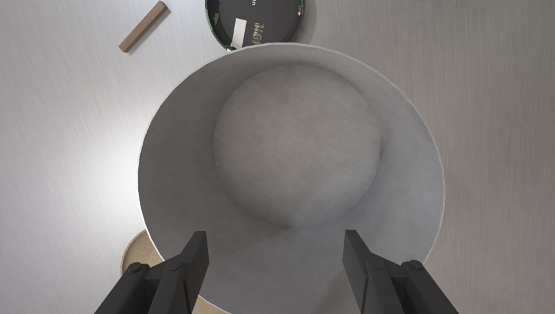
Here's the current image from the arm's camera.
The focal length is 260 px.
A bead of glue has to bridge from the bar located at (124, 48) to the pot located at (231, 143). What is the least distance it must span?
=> Approx. 115 mm
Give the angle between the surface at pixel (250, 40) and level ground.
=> Approx. 0 degrees
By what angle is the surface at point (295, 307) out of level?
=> Approx. 90 degrees
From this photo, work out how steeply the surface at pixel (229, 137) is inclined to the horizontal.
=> Approx. 0 degrees
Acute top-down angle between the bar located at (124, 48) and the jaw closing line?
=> Approx. 38 degrees
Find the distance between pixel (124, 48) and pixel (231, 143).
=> Approx. 165 mm
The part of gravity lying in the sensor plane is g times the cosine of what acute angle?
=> Approx. 73 degrees
